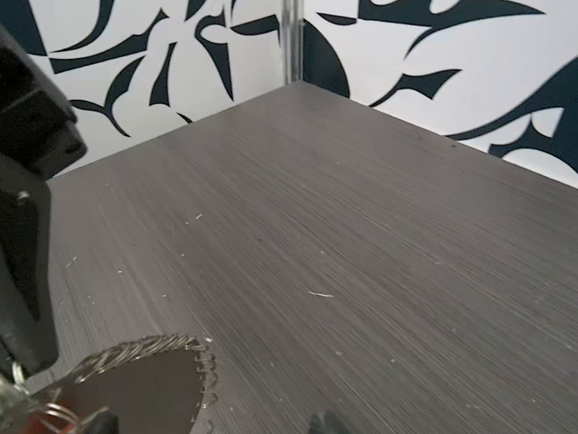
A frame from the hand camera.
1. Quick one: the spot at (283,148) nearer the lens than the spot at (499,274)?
nope
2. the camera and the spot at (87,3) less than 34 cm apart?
nope
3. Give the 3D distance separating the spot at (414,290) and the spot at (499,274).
~8.3 cm
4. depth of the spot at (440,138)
~61.6 cm
